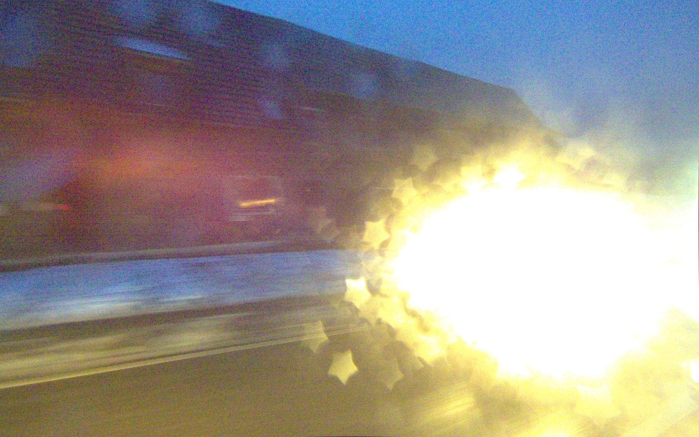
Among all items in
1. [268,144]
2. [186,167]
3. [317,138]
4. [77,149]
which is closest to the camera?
[77,149]

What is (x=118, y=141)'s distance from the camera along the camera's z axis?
10.2 m

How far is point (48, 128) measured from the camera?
930 centimetres

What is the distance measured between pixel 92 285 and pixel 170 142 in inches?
215

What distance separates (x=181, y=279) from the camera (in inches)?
298

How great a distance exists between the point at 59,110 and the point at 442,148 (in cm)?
1500

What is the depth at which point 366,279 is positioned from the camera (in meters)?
8.17

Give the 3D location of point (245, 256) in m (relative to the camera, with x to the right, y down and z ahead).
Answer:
(-3.20, 1.03, 10.78)

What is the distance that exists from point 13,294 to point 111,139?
551 centimetres

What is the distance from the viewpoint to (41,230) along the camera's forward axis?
9339 mm

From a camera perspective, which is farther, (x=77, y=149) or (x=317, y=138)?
(x=317, y=138)

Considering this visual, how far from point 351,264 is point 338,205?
6.43 metres

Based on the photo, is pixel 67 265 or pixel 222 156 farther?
pixel 222 156

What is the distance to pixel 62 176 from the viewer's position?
963cm

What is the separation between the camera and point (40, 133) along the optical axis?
9237mm

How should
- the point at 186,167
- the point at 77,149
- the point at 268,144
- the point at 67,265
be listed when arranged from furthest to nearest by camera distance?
the point at 268,144 > the point at 186,167 > the point at 77,149 > the point at 67,265

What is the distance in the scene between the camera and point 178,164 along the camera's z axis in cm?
1111

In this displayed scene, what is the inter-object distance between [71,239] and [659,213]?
42.4ft

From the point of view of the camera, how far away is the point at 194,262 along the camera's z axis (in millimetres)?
9720

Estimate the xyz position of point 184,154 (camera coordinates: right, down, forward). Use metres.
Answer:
(-5.21, -2.00, 11.16)

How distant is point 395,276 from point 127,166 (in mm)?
8187

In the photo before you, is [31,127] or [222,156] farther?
[222,156]

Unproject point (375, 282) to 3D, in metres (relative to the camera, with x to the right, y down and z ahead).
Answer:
(0.51, 1.29, 7.81)
